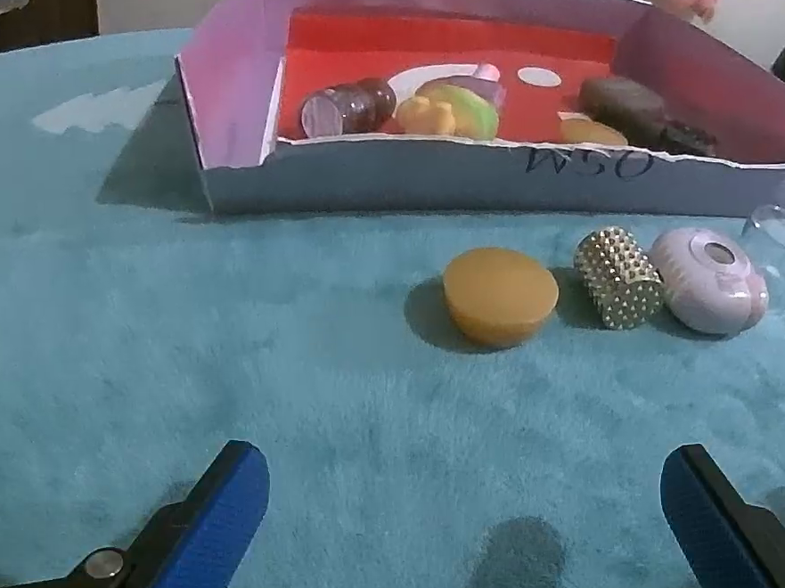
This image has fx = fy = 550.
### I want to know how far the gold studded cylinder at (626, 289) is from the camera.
18.2 centimeters

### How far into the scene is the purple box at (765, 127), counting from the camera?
29.5 centimeters

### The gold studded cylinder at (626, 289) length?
3.8 centimeters

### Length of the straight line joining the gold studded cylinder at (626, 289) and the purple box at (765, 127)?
20.3 centimeters

